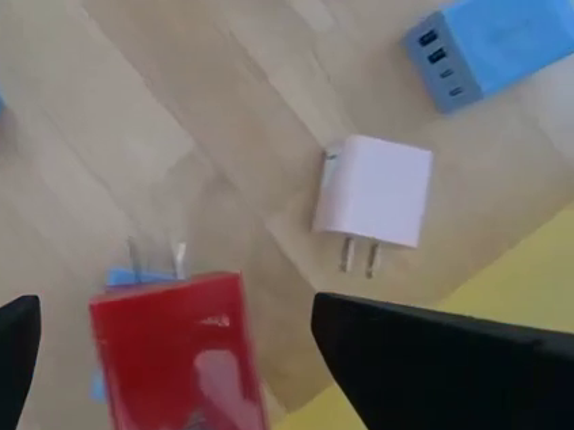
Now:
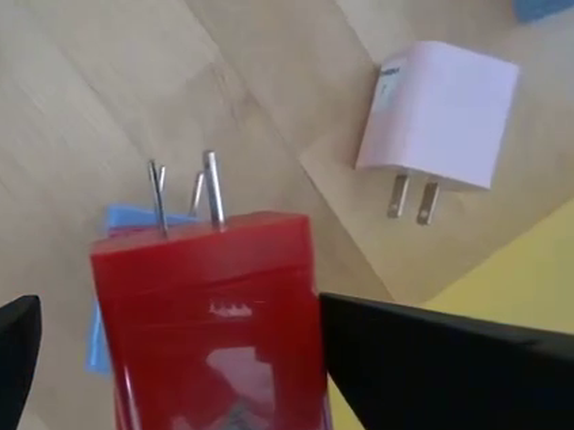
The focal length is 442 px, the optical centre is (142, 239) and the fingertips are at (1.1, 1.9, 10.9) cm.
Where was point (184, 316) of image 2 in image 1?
[157, 349]
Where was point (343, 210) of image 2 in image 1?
[304, 266]
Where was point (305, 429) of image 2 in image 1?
out of view
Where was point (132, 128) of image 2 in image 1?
[128, 207]
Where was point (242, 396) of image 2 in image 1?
[200, 407]
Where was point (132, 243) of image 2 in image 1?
[118, 295]
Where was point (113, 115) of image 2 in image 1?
[113, 198]
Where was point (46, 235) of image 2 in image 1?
[59, 293]
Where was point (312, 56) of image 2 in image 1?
[271, 144]
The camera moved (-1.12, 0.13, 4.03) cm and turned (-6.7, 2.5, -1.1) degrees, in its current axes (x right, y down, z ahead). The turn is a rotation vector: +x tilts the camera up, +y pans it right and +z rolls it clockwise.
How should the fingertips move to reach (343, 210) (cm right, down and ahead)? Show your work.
In image 1: (304, 266)
Lens distortion: small
Corrected for the turn = (304, 266) rotated by (6.7, -2.5, 1.1) degrees = (282, 217)
Parallax in x = 282 - 343 = -61 px
Pixels from centre = 282 - 142 = 140 px
Depth = (focal length × move right - pixels from centre × move ahead) / parallax = (442 × (-1.12) - 140 × 4.03) / (-61) = (-495.04 - 564.2) / (-61) = -1059.24 / (-61) = 17.4 cm
Right of the camera = (x - centre x) × depth / focal length = (343 - 142) × 17.4 / 442 = 7.9 cm
Down from the camera = (y - centre y) × depth / focal length = (210 - 239) × 17.4 / 442 = -1.1 cm
From the fingertips = (right, down, depth) - fingertips = (7.9, -1.1, 17.4) - (1.1, 1.9, 10.9) = (6.8, -3.0, 6.5) cm
Between the fingers? no
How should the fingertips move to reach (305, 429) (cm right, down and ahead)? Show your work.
In image 1: out of view, so can't triangulate
Estimated depth ≈ 9.3 cm
Right of the camera = (x - centre x) × depth / focal length = (305 - 142) × 9.3 / 442 = 3.4 cm
Down from the camera = (y - centre y) × depth / focal length = (429 - 239) × 9.3 / 442 = 4.0 cm
From the fingertips = (right, down, depth) - fingertips = (3.4, 4.0, 9.3) - (1.1, 1.9, 10.9) = (2.3, 2.1, -1.6) cm
Between the fingers? maybe
